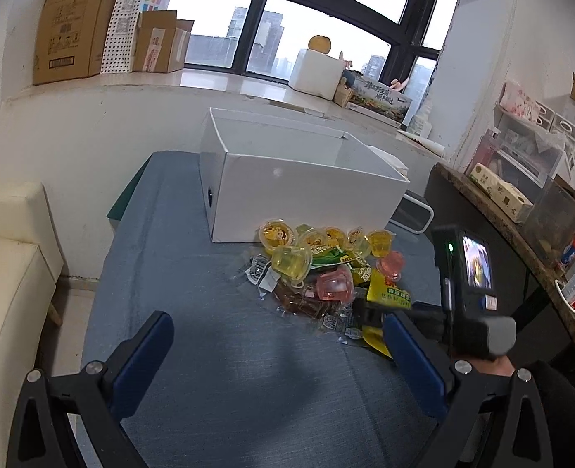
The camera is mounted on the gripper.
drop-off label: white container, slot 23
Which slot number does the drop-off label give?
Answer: Slot 23
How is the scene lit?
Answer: Bright daylight from the windows
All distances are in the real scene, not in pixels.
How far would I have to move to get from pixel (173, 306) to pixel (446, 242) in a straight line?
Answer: 26.1 centimeters
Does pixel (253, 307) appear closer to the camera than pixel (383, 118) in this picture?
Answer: Yes
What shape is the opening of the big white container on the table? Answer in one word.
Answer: Rectangular
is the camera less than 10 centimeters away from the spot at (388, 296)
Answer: No
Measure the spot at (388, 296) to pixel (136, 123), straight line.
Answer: 60.2 centimeters
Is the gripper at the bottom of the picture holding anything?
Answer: No, nothing is held between its two dark fingers.
